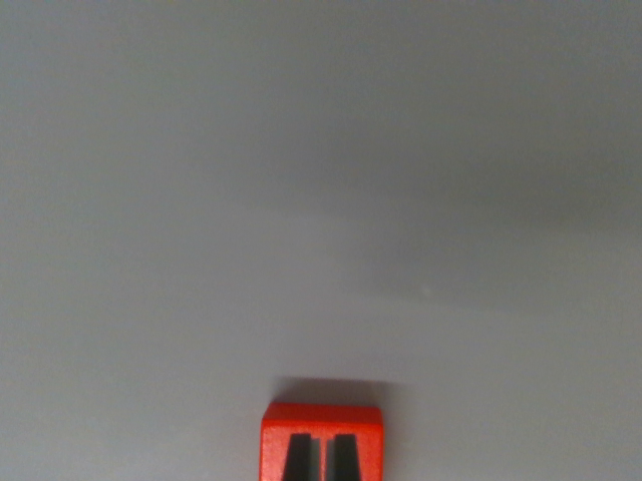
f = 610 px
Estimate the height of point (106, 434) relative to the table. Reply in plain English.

It's 0.0 centimetres up.

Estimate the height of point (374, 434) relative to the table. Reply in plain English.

It's 2.1 centimetres up.

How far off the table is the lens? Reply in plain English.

It's 23.6 centimetres up.

